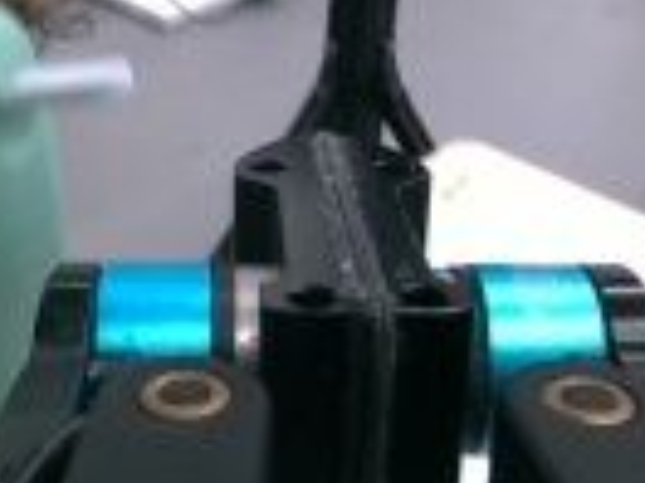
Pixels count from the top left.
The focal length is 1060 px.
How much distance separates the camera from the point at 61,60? 7.4 ft
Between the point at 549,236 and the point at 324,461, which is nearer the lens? the point at 324,461
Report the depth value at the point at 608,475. 0.2 ft
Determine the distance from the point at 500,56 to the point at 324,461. 8.0 ft
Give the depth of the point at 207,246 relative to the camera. 5.9 ft
